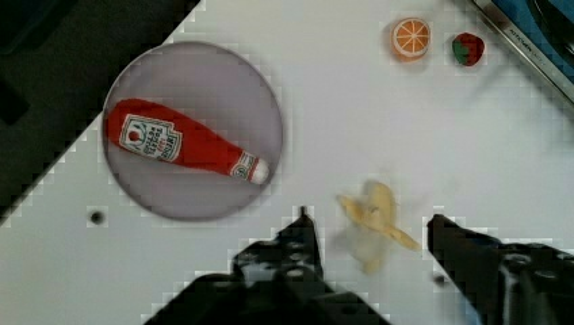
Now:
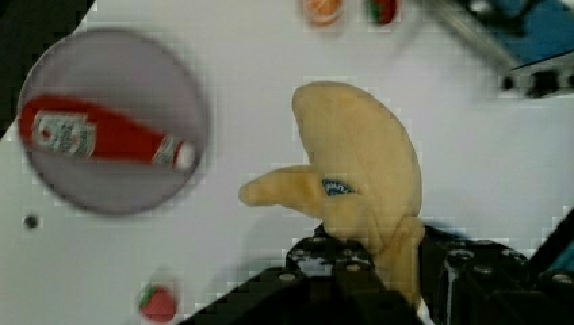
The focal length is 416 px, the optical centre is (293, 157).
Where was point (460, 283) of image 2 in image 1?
on the gripper
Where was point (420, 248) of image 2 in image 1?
on the gripper
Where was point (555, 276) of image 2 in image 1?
on the gripper
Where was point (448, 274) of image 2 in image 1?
on the gripper
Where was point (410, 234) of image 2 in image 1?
moved
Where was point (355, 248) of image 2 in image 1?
on the gripper
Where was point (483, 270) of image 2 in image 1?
on the gripper
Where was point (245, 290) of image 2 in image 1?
on the gripper
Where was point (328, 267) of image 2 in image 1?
on the gripper
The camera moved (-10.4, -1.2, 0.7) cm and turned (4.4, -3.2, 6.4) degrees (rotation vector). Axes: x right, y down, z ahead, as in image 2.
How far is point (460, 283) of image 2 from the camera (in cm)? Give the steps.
In image 1: it moves with the camera, so can't triangulate
Depth ≈ 12.1 cm
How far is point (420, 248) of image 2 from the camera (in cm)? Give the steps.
In image 1: it moves with the camera, so can't triangulate
Depth ≈ 15.2 cm
